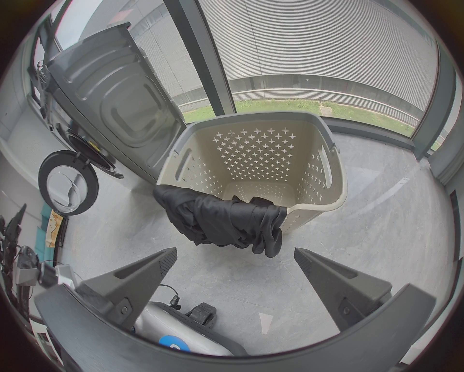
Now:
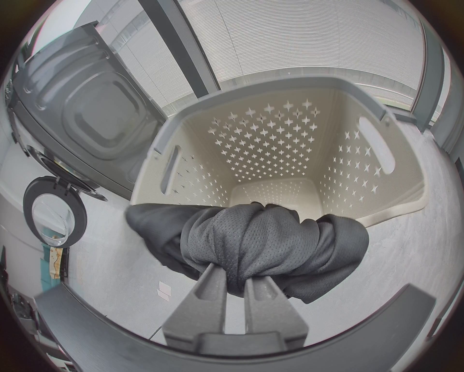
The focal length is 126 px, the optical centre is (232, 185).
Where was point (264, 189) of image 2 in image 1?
[254, 188]
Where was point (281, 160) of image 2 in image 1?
[267, 168]
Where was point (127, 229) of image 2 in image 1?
[133, 206]
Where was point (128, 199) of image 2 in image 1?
[148, 180]
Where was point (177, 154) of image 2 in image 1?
[188, 154]
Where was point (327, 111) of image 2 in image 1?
[300, 137]
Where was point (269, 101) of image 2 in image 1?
[257, 126]
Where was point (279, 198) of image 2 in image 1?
[266, 197]
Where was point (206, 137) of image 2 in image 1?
[211, 144]
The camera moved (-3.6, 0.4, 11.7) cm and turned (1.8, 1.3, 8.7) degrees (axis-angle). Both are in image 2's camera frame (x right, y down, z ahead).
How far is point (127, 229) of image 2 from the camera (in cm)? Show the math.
Match in image 1: (133, 206)
Lens distortion: too large to triangulate
Depth by eye ≈ 63.7 cm
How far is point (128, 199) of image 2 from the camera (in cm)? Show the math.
Match in image 1: (148, 180)
Lens distortion: too large to triangulate
Depth by eye ≈ 33.6 cm
